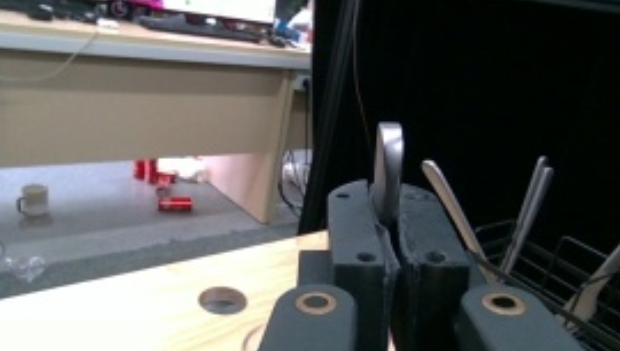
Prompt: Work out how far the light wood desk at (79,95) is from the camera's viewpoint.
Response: 5.0 ft

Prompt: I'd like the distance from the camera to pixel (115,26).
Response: 5.5 ft

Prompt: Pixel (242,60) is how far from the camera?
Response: 6.0 ft

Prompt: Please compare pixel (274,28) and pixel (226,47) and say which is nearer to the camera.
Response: pixel (226,47)

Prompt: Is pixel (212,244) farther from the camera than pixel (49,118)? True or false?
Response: true

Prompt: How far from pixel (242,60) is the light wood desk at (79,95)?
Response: 1.9 ft

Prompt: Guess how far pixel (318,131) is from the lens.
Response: 5.5 ft

